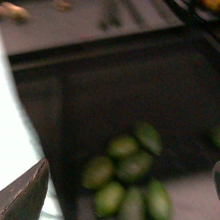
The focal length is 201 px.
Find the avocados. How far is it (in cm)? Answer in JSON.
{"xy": [126, 171], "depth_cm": 47.8}
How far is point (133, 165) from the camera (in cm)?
48.1
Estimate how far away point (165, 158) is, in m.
0.530
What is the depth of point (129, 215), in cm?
41.8
